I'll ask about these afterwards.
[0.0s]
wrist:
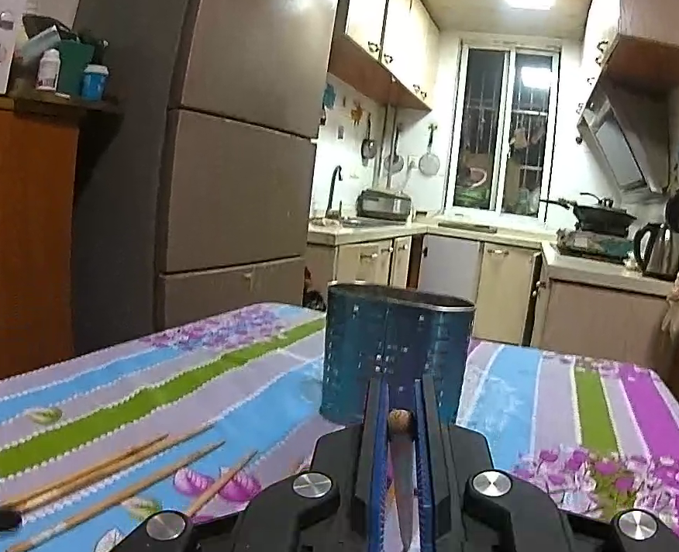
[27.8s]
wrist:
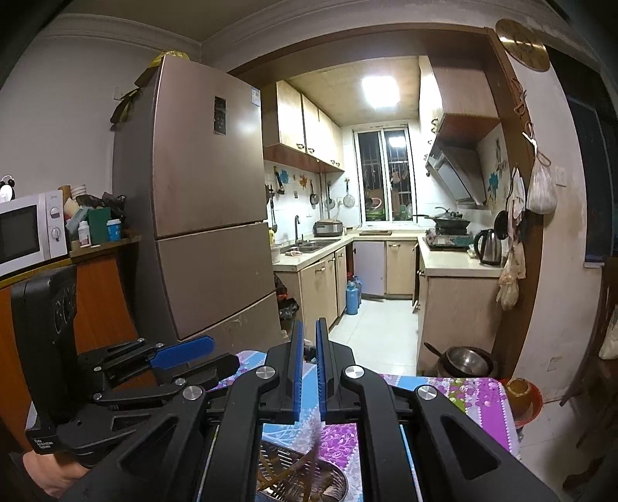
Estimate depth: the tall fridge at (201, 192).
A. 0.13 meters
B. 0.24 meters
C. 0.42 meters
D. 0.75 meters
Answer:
D
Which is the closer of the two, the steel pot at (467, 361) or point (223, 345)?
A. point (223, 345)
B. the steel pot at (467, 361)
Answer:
A
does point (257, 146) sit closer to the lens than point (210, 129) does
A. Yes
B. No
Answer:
B
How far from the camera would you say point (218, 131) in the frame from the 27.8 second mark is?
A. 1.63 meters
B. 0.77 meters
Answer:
B
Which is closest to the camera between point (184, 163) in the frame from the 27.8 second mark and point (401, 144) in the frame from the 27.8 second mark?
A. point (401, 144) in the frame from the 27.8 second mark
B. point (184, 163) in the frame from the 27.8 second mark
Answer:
B
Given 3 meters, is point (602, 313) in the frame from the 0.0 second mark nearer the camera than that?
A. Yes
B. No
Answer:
A
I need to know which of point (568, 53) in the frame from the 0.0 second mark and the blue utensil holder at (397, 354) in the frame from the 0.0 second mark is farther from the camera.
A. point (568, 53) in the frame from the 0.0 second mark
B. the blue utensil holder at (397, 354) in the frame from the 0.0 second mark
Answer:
A
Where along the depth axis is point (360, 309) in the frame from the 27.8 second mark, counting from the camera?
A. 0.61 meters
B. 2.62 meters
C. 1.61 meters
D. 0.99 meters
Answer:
B
